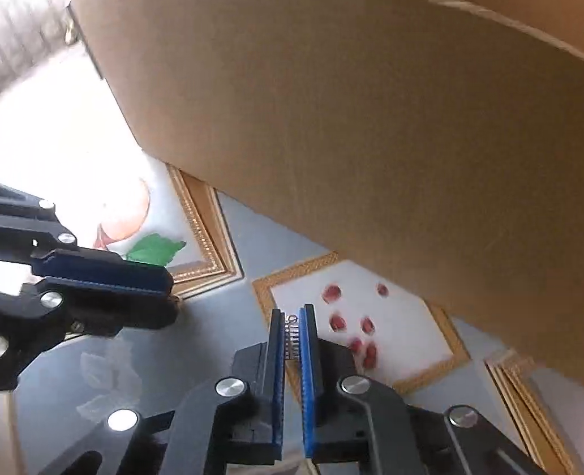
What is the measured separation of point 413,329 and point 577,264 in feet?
0.338

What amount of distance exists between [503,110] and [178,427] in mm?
116

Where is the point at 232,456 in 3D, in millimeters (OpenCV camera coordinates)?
(-16, 60, 81)

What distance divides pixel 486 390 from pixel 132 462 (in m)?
0.172

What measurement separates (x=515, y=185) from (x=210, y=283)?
0.551 ft

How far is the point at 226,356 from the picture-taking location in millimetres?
178

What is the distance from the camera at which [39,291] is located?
0.135 meters

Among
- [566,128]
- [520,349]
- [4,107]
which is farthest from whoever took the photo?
[4,107]

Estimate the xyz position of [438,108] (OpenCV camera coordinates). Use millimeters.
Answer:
(40, -35, 85)

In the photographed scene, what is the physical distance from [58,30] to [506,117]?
2.920m

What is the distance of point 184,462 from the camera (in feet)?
0.212

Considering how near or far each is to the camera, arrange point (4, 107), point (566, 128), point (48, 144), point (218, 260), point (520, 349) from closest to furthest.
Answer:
1. point (566, 128)
2. point (520, 349)
3. point (218, 260)
4. point (48, 144)
5. point (4, 107)

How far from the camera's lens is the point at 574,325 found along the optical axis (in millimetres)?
113

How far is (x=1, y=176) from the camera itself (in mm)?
291

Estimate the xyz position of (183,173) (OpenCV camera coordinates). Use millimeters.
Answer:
(-81, -48, 249)

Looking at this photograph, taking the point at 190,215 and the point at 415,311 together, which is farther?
the point at 190,215

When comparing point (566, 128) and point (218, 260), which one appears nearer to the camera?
point (566, 128)

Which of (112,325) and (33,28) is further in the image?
(33,28)

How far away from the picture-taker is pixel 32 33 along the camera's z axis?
65.08 inches

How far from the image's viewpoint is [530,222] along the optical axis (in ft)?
0.307

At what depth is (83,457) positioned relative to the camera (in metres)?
0.061

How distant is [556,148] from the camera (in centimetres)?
6.8

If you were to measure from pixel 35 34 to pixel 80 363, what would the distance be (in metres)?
2.756
